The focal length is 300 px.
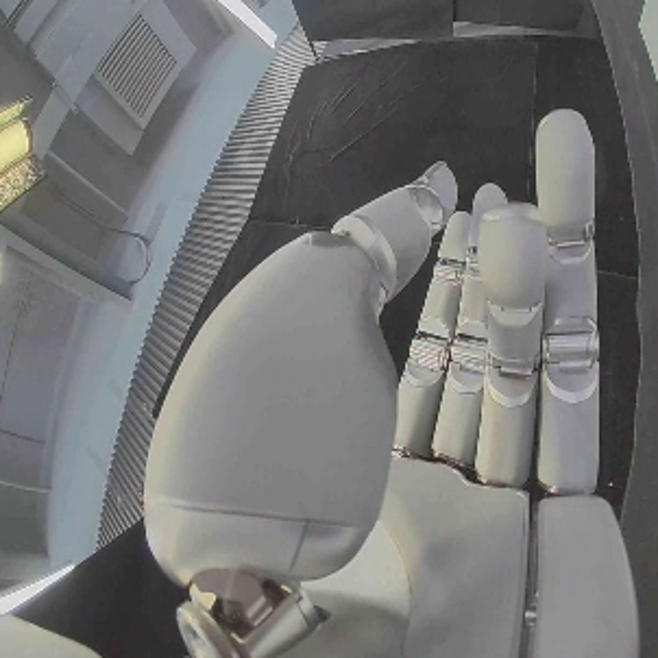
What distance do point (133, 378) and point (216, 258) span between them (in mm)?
731

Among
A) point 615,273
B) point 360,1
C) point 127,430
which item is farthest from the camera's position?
point 127,430

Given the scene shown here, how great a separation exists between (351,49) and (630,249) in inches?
52.90

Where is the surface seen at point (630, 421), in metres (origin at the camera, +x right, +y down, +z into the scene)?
(0.770, 0.228, 0.499)

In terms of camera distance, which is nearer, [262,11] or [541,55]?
[541,55]

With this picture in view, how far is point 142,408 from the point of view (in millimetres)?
1356

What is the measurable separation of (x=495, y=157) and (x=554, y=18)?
2.016ft

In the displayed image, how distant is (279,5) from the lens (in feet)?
5.978

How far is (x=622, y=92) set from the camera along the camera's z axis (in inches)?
8.31

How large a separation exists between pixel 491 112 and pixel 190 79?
1.938 m

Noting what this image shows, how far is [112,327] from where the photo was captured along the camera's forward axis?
1479 mm

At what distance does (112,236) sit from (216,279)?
3.594 feet

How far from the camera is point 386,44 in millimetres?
1050

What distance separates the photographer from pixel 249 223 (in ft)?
4.078

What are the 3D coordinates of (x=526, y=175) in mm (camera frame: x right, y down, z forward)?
(571, -354, 680)

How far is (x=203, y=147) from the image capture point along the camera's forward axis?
5.324 ft

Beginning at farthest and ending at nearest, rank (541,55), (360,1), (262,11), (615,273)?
(262,11) → (360,1) → (541,55) → (615,273)

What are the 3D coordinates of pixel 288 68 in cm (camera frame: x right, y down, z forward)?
(-29.2, -127.1, 153.1)

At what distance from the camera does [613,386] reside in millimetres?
546

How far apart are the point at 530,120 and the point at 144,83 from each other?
216.0 centimetres

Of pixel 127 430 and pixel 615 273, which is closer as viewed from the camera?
pixel 615 273

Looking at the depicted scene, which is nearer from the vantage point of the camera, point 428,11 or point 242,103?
point 428,11

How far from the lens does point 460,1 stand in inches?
30.17
